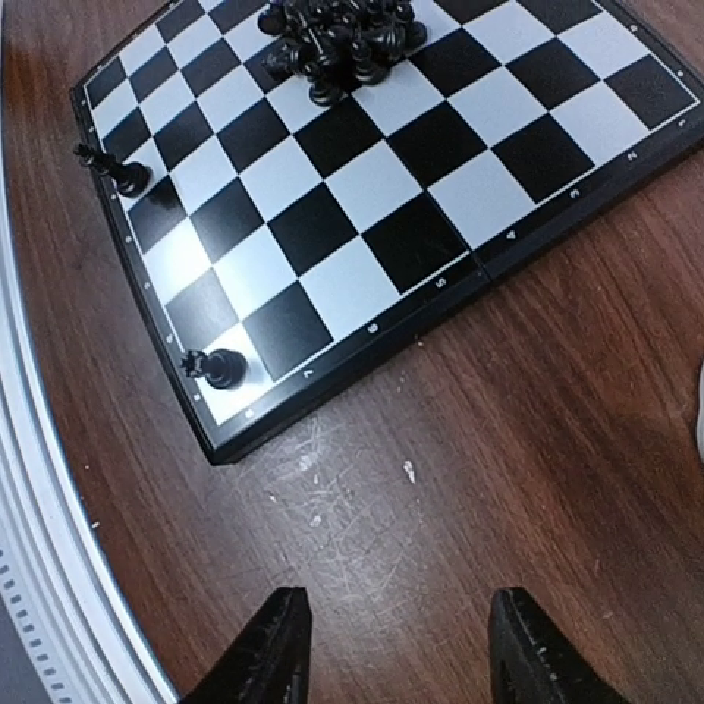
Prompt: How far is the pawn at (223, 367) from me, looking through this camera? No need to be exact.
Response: The pawn at (223, 367) sits about 20 cm away.

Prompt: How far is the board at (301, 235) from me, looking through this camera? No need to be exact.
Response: The board sits about 21 cm away.

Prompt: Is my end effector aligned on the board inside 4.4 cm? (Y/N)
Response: N

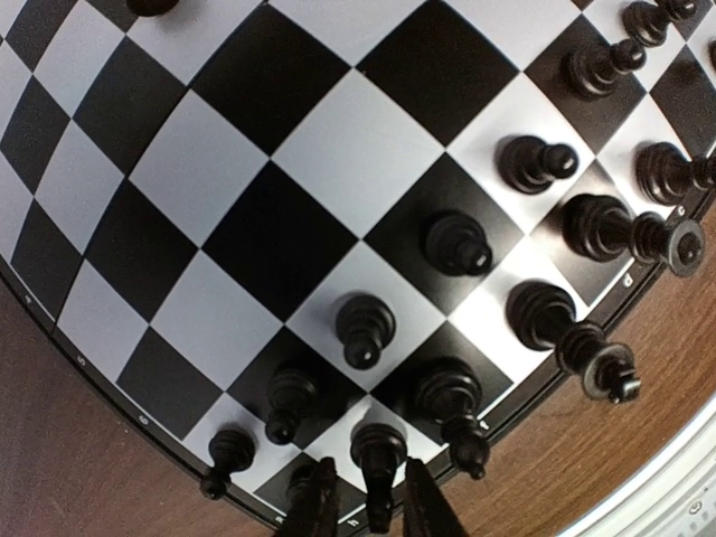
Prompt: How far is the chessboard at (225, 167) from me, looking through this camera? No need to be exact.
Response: The chessboard sits about 9 cm away.

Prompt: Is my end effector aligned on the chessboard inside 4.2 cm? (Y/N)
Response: N

